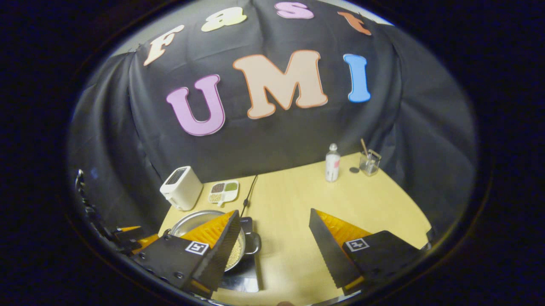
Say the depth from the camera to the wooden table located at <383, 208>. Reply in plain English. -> The camera sees the wooden table located at <383, 208> at a depth of 36.0 cm.
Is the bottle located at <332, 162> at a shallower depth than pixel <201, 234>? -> No.
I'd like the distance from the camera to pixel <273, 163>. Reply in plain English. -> From the viewpoint of this photo, pixel <273, 163> is 70.7 cm away.
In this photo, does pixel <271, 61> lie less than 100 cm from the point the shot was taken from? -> Yes.
